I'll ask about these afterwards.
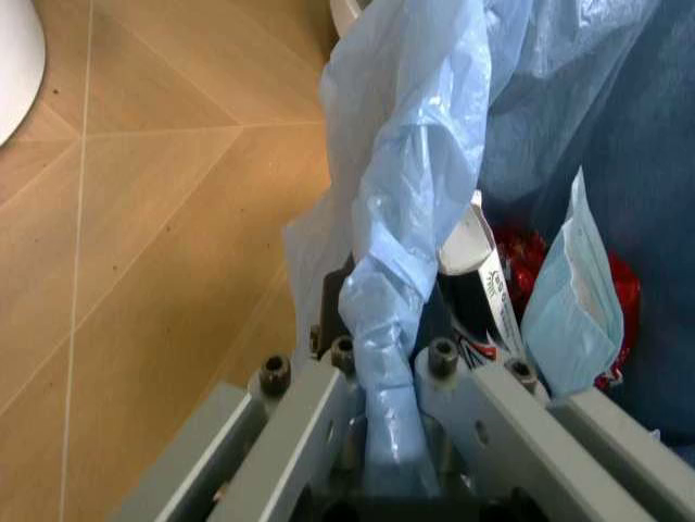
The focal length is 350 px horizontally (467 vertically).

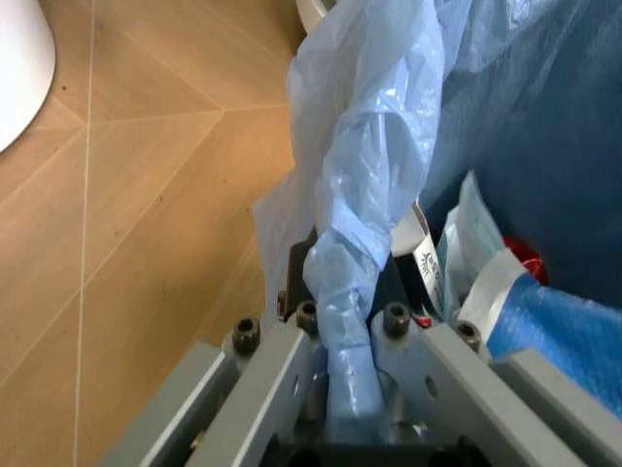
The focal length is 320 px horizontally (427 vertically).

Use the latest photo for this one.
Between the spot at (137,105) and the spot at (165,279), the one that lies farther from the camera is the spot at (137,105).
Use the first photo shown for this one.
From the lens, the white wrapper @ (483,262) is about 15.2 cm away.
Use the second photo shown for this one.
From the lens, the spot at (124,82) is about 50.1 cm away.
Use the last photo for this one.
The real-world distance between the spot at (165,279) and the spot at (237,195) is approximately 13.3 cm.
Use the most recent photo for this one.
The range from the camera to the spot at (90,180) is 43.4 cm.
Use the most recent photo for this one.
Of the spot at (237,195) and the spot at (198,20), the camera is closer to the spot at (237,195).
